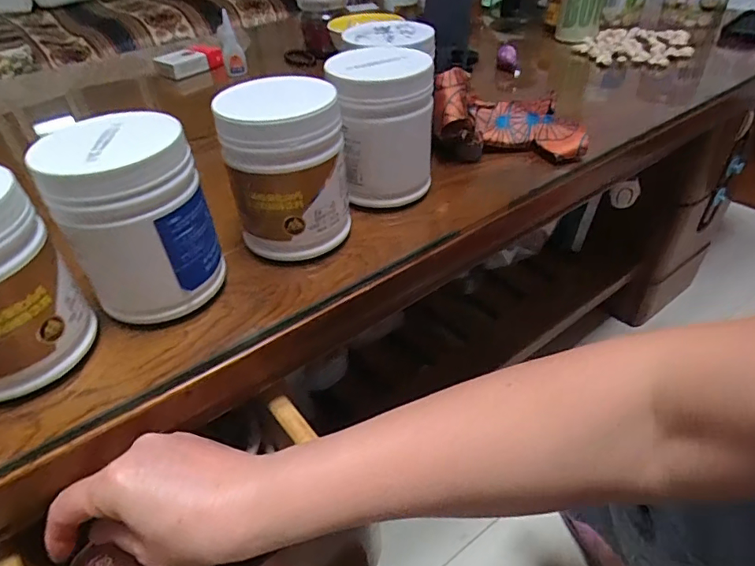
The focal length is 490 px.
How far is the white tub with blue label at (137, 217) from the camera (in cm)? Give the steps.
Endpoints: (92, 117), (173, 319)
Actual size ≈ 14.4 cm
Size in pixels = √((173 − 92)² + (319 − 117)²) = 218 px
Depth = focal length × actual size ÷ size in pixels = 490 × 14.4 ÷ 218 = 32.4 cm
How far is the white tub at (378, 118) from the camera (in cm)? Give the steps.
Endpoints: (378, 46), (378, 208)
Actual size ≈ 14.2 cm
Size in pixels = 208 − 46 = 162 px
Depth = focal length × actual size ÷ size in pixels = 490 × 14.2 ÷ 162 = 43.0 cm
